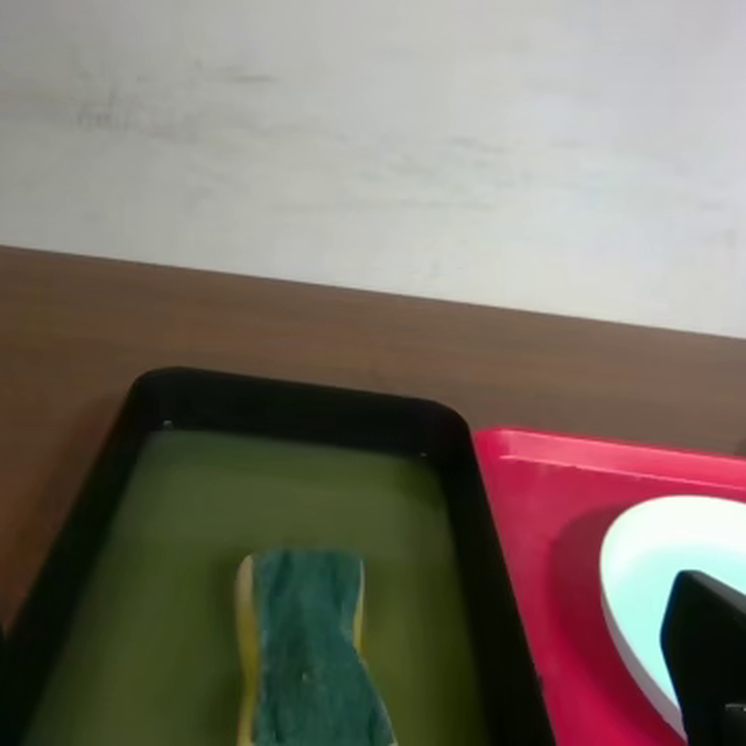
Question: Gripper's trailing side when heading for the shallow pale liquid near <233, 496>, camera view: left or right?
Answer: Right

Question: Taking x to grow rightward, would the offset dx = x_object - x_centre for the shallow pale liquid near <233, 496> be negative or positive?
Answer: Negative

